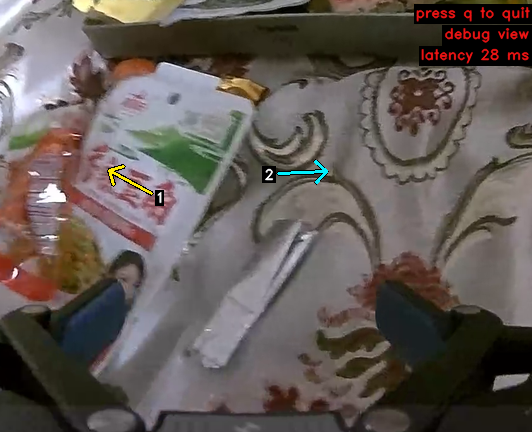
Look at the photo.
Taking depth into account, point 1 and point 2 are 11.0 centimeters apart.
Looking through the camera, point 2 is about 21.4 centimeters away.
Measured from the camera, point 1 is 23.2 centimeters away.
